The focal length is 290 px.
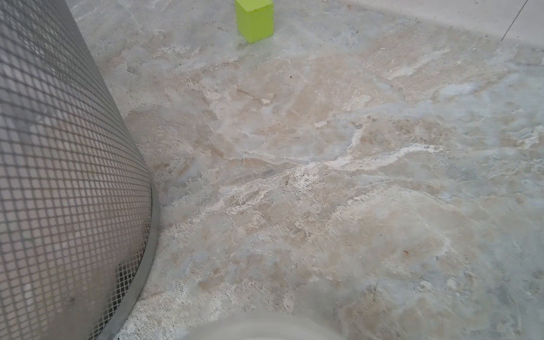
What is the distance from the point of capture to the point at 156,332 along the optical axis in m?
0.17

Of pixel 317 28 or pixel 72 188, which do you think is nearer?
pixel 72 188

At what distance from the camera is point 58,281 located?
12.2 cm

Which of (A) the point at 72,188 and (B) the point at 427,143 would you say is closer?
(A) the point at 72,188

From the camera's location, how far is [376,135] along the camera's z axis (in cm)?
25.0

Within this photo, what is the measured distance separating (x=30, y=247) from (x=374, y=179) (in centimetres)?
20.9

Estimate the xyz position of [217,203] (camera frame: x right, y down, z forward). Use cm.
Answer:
(-4.1, 2.5, 21.7)

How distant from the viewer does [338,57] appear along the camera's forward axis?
0.31 meters

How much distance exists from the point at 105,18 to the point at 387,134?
346mm

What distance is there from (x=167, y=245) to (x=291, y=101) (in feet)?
0.53

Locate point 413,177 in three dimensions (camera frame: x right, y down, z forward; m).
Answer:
(0.109, 0.006, 0.227)

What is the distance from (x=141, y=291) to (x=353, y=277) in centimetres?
13.8

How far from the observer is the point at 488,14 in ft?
1.08

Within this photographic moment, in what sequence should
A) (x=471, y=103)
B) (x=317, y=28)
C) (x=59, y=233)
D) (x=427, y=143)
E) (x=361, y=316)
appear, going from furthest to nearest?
(x=317, y=28) > (x=471, y=103) > (x=427, y=143) > (x=361, y=316) > (x=59, y=233)

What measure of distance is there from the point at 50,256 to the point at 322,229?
0.15 m

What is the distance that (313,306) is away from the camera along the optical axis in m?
0.17

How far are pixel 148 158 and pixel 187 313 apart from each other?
125 mm

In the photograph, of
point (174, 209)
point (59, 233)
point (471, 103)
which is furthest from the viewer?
point (471, 103)

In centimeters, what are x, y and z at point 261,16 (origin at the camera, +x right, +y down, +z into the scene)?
(-1.1, -14.4, 31.0)

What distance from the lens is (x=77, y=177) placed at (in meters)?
0.12

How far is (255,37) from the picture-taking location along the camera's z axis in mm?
322

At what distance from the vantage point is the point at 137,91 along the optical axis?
288 mm
